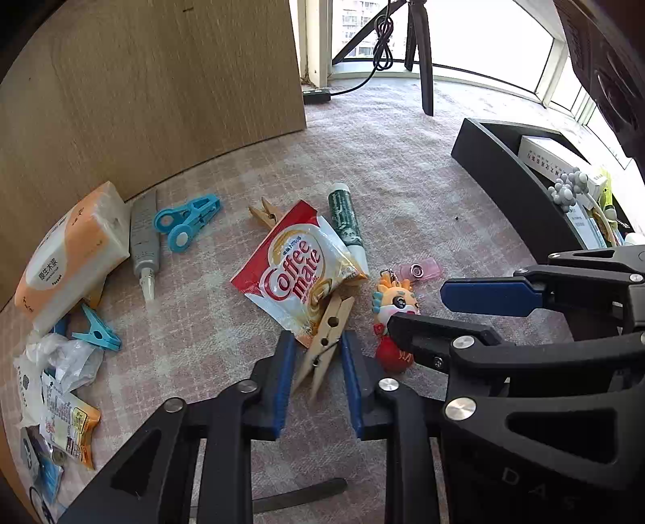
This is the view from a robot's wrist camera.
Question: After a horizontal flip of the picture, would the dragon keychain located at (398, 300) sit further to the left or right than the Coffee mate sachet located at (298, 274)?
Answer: Left.

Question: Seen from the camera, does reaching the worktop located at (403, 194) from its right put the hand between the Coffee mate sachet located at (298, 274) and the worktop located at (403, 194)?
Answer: No.

